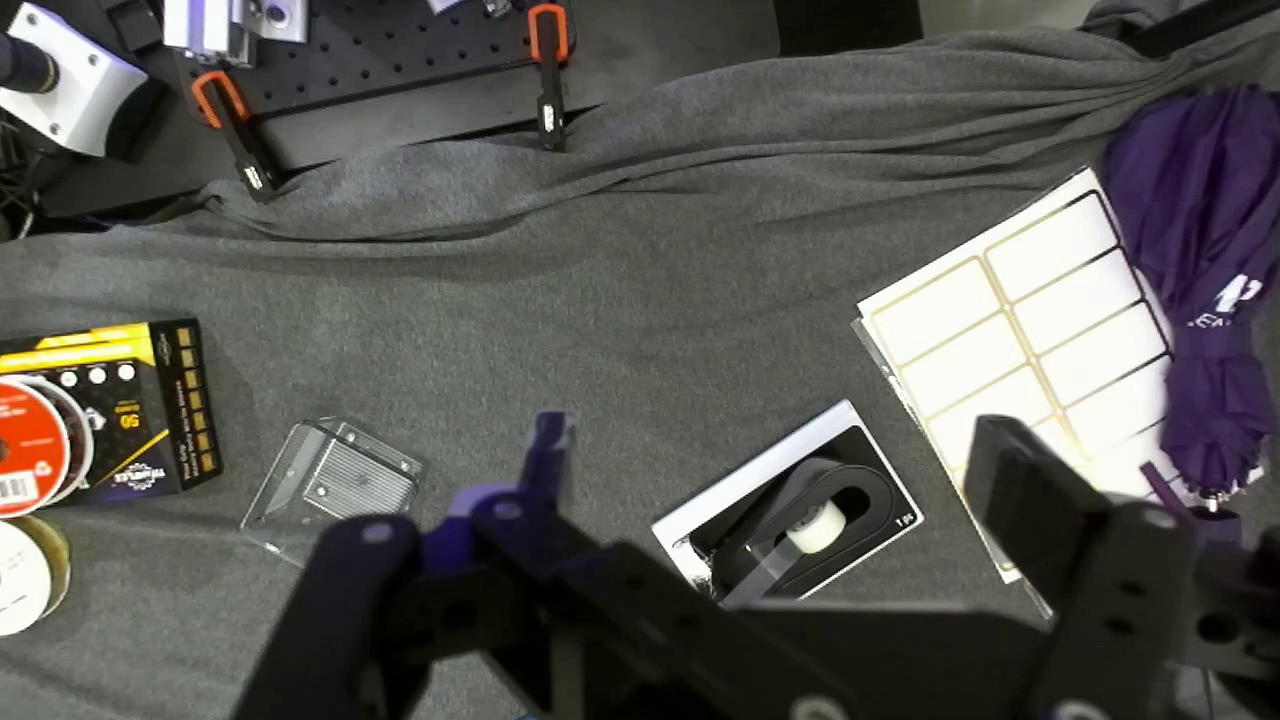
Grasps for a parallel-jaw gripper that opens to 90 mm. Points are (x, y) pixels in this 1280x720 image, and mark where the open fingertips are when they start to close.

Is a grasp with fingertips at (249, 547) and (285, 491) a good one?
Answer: No

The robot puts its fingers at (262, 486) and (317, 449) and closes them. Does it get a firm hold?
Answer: No

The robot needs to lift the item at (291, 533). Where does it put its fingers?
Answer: [[264, 444], [314, 491]]

